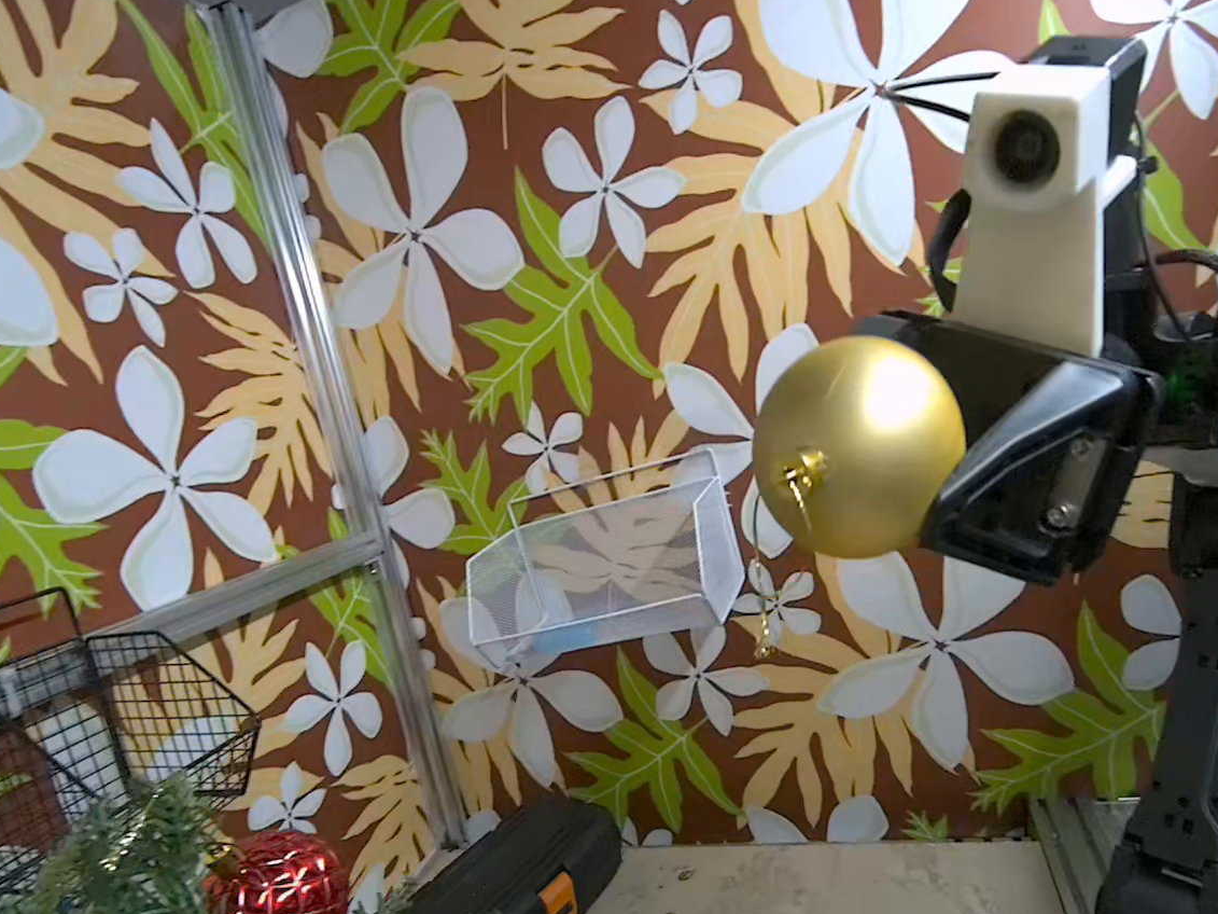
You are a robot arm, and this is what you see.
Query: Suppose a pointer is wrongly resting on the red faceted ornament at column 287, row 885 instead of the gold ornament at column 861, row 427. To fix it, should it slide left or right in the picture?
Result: right
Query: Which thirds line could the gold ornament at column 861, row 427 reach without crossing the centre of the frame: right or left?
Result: right
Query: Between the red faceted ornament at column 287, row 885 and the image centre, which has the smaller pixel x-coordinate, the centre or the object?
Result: the object
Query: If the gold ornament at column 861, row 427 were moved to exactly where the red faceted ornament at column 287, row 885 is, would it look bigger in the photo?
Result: no
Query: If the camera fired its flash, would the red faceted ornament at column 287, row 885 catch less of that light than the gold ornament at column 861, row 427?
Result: yes
